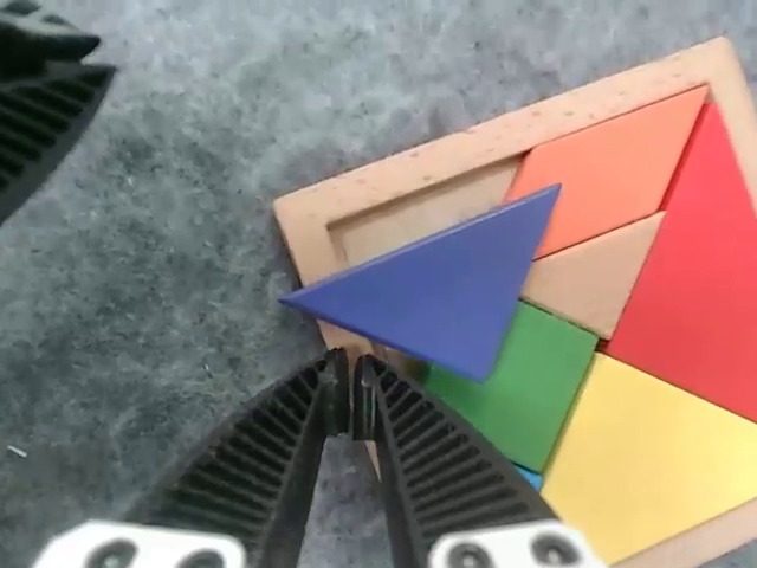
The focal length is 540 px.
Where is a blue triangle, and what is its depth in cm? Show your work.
Pixel: (439, 296)
Edges: (419, 240), (475, 379)
Size in pixels = √((475 − 419)² + (379 − 240)²) = 150 px
Real size ≈ 3.4 cm
Distance from the camera = focal length × real size / size in pixels = 540 × 3.4 / 150 = 12.2 cm
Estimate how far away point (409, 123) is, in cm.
13.6
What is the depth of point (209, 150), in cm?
13.1
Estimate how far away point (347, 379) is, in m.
0.124
